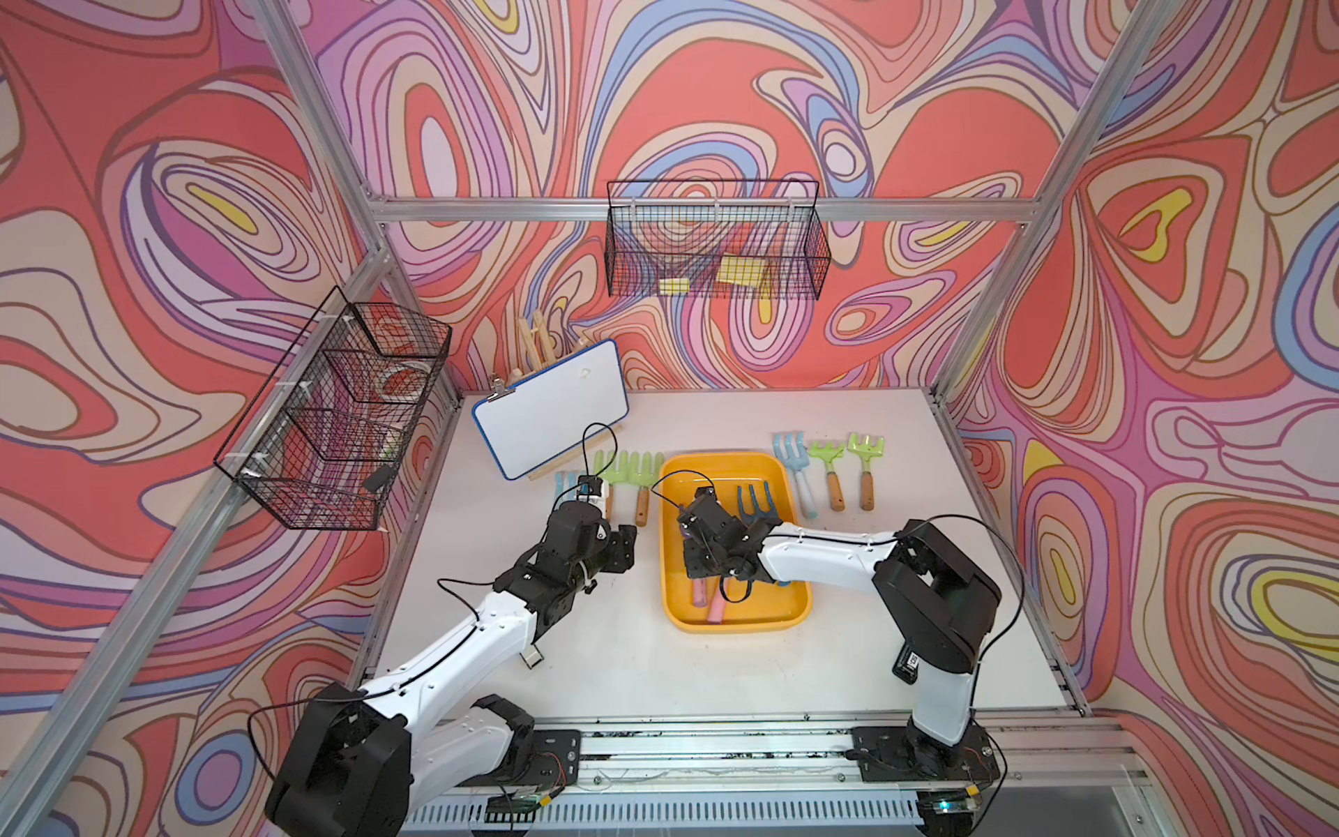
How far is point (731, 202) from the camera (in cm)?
89.3
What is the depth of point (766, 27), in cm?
74.4
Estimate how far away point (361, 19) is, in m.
0.72
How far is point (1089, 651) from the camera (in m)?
0.83
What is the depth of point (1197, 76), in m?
0.65
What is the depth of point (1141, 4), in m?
0.70
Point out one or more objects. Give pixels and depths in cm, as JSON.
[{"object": "yellow sponge in basket", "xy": [747, 271], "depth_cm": 91.4}, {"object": "wooden utensils behind whiteboard", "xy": [533, 347], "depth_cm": 90.7}, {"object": "blue framed whiteboard", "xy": [540, 420], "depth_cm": 66.5}, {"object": "aluminium front rail", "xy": [788, 780], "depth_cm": 73.9}, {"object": "small grey clip device", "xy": [531, 655], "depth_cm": 82.3}, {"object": "green circuit board", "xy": [519, 805], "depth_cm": 71.8}]
